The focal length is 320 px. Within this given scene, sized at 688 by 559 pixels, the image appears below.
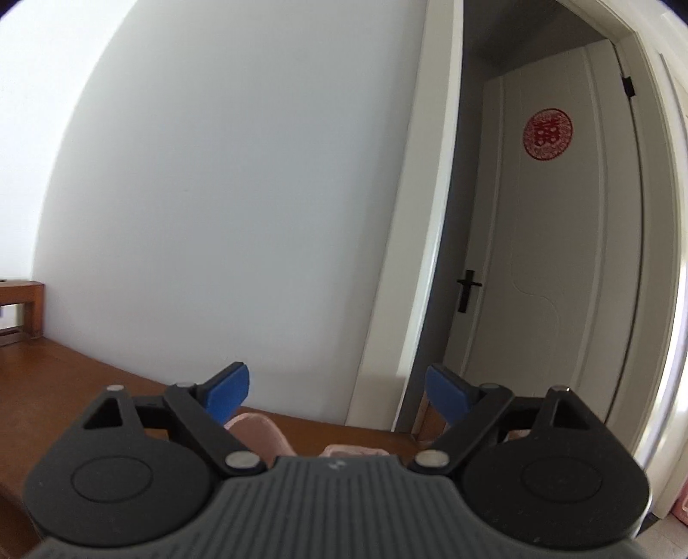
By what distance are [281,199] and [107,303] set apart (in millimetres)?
341

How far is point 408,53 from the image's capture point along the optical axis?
48.3 centimetres

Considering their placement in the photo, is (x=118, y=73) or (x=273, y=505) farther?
(x=118, y=73)

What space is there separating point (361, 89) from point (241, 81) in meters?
0.21

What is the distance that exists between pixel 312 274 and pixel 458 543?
44.9 cm

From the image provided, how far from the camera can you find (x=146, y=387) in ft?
1.31

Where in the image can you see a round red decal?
(547,134)

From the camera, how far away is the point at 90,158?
0.40 m

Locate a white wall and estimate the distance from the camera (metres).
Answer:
(215, 172), 0.441 metres

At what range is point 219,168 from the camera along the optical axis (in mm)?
441

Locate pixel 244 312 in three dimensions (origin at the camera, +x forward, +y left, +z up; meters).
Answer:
(0.463, 0.152, -0.029)

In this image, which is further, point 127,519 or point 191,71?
point 191,71

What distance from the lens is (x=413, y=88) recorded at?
1.594 ft

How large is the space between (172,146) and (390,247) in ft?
1.29

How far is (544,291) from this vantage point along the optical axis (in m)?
0.86

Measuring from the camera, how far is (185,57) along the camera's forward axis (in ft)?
1.34

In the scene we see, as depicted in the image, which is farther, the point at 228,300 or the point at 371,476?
the point at 228,300

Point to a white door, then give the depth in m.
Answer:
(555,258), 0.838 m

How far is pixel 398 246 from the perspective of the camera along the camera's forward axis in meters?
0.47

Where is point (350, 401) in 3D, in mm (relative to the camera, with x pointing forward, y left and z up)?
(493, -9, -174)
